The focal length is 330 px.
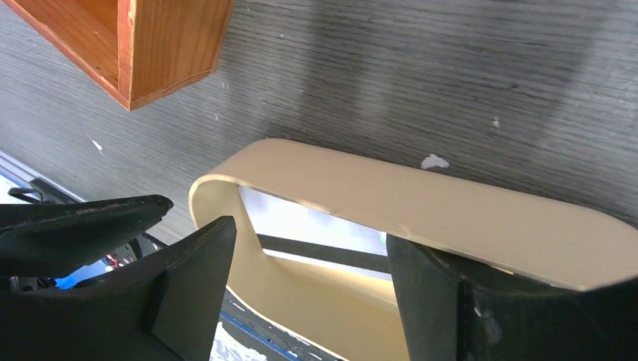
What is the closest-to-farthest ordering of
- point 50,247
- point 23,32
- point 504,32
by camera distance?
point 504,32 → point 50,247 → point 23,32

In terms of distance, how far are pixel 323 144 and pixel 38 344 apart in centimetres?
12.1

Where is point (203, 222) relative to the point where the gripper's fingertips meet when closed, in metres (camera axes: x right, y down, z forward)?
(-0.055, 0.002, 0.020)

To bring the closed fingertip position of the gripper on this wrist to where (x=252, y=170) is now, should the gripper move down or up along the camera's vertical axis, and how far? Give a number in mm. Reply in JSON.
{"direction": "up", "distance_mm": 24}

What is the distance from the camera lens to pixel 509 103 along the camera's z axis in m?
0.104

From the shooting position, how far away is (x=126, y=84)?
119 millimetres

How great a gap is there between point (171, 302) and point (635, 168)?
13.9cm

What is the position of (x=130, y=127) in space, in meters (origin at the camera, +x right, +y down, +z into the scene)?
(-0.133, -0.041, 0.233)

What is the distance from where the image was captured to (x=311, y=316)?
0.618ft

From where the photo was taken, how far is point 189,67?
140mm

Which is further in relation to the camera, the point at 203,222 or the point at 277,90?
the point at 203,222

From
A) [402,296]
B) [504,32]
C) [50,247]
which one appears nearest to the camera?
[504,32]

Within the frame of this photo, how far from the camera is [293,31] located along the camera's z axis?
128 mm

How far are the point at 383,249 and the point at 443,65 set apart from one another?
9.3 centimetres

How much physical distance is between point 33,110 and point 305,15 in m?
0.323

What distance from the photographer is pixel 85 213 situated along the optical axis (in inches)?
5.63

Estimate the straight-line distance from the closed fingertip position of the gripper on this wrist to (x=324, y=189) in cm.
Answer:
3.4

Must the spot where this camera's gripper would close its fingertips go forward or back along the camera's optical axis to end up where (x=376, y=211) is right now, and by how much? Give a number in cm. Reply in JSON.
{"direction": "back", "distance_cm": 4.2}

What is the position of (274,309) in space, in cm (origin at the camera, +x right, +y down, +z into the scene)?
(-2.4, 7.4, 19.2)

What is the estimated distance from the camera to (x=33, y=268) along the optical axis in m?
0.148

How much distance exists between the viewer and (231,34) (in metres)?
0.143

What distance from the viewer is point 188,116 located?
19.2 centimetres

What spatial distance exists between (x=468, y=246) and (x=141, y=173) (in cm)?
25.5

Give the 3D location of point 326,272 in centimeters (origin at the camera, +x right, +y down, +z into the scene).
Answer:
(0.7, 5.3, 19.6)

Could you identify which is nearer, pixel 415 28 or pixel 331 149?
pixel 415 28

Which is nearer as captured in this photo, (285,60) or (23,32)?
(285,60)

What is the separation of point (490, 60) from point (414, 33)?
0.025m
